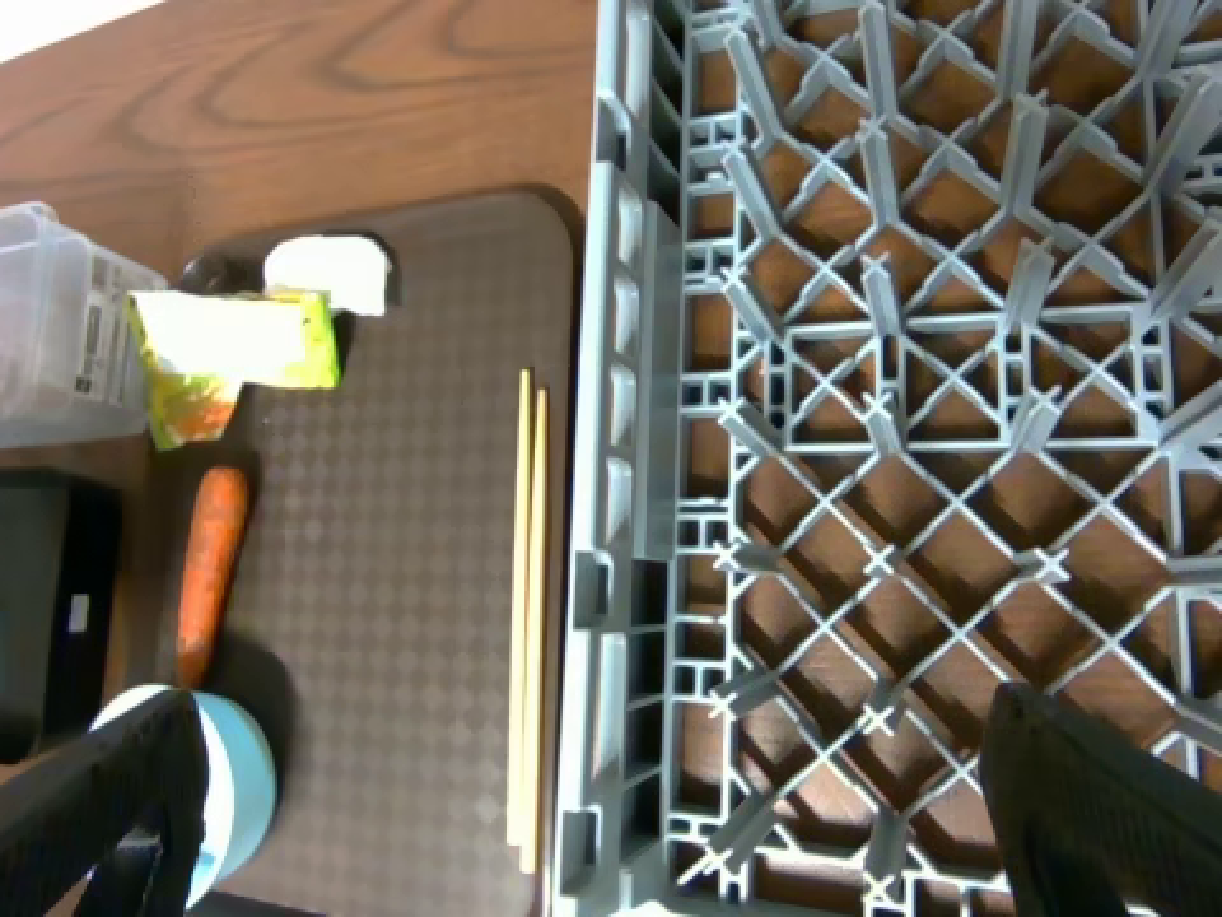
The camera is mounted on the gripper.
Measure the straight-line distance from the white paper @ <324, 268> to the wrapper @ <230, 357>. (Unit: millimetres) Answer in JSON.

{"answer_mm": 79}

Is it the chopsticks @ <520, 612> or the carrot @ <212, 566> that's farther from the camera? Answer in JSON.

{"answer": "carrot"}

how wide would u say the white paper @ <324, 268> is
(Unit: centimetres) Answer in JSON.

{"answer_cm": 3.9}

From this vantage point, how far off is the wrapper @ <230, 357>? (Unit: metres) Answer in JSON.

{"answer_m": 0.492}

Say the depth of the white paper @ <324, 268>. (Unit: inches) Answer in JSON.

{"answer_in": 19.1}

